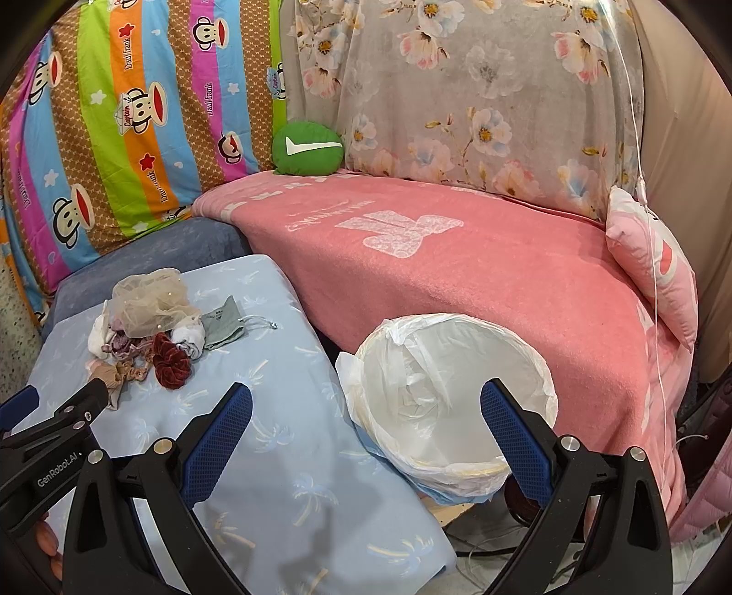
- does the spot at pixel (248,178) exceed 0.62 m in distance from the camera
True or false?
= true
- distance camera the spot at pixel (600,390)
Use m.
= 0.280
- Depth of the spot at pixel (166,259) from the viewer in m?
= 0.673
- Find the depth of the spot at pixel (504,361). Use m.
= 0.373
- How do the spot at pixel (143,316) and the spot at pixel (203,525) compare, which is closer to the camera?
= spot at pixel (203,525)
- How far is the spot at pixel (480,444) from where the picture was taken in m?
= 0.359
